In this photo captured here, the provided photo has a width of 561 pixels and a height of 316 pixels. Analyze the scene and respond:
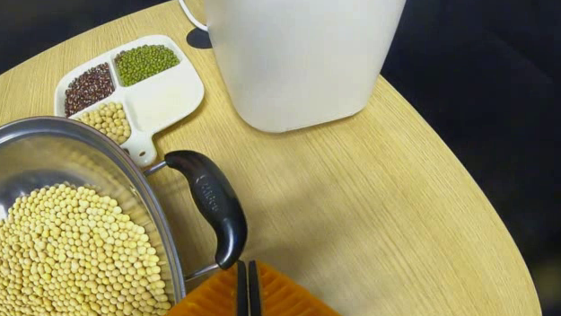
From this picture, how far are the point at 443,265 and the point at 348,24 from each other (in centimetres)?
19.1

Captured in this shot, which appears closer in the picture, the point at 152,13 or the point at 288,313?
the point at 288,313

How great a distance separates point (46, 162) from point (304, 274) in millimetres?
214

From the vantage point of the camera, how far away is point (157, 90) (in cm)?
22.9

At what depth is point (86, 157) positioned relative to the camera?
0.551ft

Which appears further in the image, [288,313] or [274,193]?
[274,193]

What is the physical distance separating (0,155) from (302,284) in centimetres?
25.5

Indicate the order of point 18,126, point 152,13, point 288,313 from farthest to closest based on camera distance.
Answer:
point 152,13 > point 18,126 > point 288,313

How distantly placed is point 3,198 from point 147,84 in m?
0.183

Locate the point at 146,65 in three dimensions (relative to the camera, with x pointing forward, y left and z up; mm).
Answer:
(252, 133, 105)

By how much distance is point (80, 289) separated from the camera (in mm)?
143

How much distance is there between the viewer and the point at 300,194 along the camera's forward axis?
0.653ft

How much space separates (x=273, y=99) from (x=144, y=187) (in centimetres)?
10.1

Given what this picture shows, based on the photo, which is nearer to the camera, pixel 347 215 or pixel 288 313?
pixel 288 313

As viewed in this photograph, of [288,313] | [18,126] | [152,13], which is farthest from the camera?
[152,13]

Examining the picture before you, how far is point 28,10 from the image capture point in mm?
262

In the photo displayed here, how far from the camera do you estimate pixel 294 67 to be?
160 millimetres

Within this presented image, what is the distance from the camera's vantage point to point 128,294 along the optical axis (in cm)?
14.7

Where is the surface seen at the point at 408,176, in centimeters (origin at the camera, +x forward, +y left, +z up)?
(21.0, -10.1, -1.7)

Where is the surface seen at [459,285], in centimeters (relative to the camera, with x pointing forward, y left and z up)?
(16.2, -13.5, -10.7)

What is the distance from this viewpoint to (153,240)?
162 millimetres

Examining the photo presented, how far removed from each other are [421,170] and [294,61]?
0.142 m

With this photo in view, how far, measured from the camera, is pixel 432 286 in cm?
16.3
